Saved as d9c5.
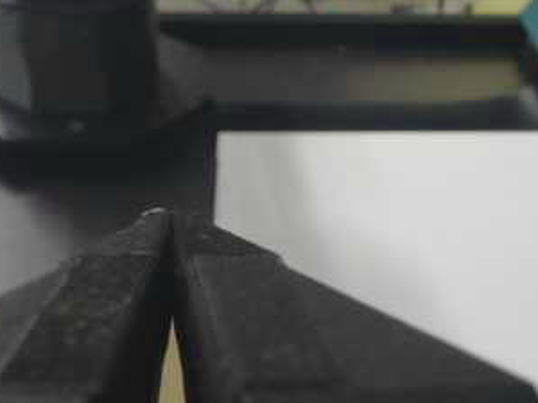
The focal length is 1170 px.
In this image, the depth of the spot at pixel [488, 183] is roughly 0.510 m.
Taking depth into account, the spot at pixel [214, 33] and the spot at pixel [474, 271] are 0.258 m apart.
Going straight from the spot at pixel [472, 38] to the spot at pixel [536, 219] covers 0.212 m.
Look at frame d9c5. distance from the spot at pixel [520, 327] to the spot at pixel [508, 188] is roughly 0.101 m
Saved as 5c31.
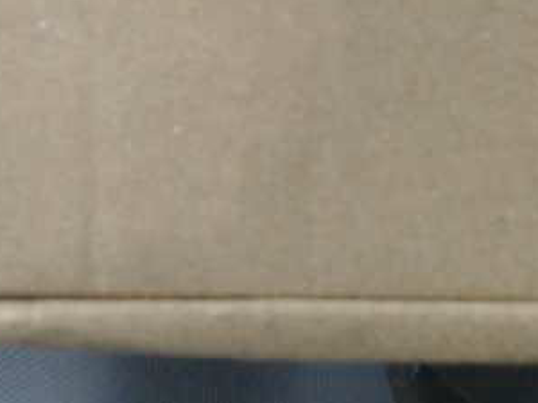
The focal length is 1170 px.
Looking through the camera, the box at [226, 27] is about 0.089 m away.
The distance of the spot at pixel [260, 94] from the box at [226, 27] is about 0.006 m.
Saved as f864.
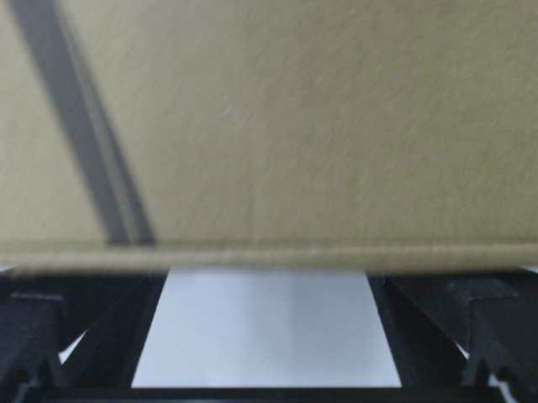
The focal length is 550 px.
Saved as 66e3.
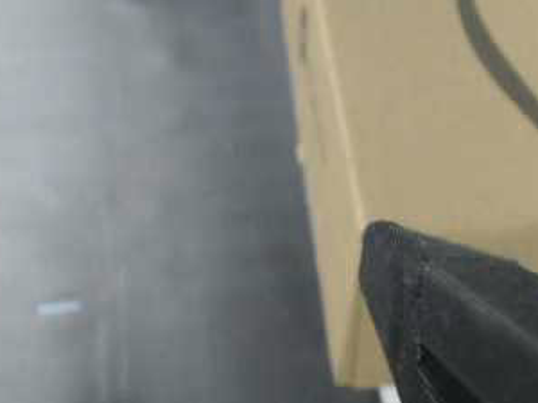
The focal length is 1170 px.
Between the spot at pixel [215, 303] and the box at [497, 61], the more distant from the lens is the spot at pixel [215, 303].
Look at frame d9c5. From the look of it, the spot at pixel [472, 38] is 0.674 m from the camera.
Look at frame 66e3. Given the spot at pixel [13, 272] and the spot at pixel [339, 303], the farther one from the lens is the spot at pixel [13, 272].
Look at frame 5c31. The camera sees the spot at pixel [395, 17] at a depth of 0.089 m.
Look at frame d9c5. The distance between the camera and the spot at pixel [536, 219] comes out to 0.487 m.
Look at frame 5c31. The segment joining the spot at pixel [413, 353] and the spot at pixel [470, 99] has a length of 0.021 m.
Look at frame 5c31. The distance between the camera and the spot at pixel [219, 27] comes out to 0.089 m.
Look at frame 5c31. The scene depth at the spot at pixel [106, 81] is 0.090 m.
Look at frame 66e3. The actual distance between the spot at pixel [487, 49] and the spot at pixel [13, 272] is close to 0.226 m.
